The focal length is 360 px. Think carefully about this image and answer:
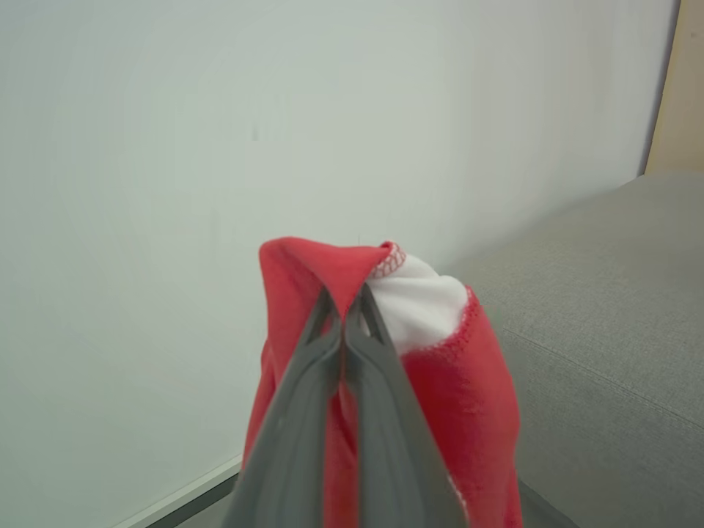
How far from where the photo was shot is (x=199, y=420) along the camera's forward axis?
1.856ft

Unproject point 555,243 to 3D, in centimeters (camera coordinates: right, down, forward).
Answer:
(38.1, -3.9, 67.2)

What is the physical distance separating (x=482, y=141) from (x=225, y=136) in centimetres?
53.5

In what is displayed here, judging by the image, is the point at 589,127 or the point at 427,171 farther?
the point at 589,127

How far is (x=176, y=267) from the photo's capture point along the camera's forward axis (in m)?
0.476

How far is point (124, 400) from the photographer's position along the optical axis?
0.484 metres

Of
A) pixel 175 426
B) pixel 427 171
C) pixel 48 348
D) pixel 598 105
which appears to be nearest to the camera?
pixel 48 348

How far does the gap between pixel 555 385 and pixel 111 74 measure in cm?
63.2

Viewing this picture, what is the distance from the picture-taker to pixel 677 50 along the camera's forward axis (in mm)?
983

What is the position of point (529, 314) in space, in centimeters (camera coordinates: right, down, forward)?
(24.9, 7.1, 49.7)

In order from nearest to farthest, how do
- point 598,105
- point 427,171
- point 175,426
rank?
point 175,426, point 427,171, point 598,105

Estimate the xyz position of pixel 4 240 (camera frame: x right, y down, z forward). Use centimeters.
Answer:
(-37.8, -2.6, 36.0)

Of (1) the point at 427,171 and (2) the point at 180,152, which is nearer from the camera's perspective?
(2) the point at 180,152

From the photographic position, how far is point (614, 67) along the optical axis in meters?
0.965

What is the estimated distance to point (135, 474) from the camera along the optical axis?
0.524 meters

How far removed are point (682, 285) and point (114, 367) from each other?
81.8 cm

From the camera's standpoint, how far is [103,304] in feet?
1.430

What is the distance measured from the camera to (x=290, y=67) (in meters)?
0.488

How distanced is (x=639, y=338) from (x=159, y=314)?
24.42 inches

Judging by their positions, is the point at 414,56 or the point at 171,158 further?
the point at 414,56

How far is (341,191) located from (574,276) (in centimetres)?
39.1

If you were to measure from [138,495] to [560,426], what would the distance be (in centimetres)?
63.9

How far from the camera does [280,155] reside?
20.38 inches
